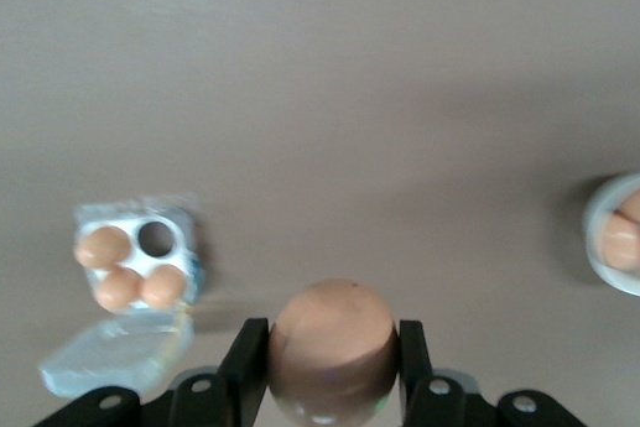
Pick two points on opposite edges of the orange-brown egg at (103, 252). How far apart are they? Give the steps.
Real size ≈ 3.7 cm
Opposite edges: (93, 230), (110, 265)
Size in the image = √((110 - 93)² + (265 - 230)²) = 39 px
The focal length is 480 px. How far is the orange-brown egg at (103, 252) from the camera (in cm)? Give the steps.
Distance = focal length · real size / size in the image = 480 · 3.7 / 39 = 45.5 cm
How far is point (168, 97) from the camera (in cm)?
45.1
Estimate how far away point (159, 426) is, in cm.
10.8
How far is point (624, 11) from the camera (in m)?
0.407
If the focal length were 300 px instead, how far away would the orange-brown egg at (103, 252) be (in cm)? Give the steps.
Distance = focal length · real size / size in the image = 300 · 3.7 / 39 = 28.5 cm
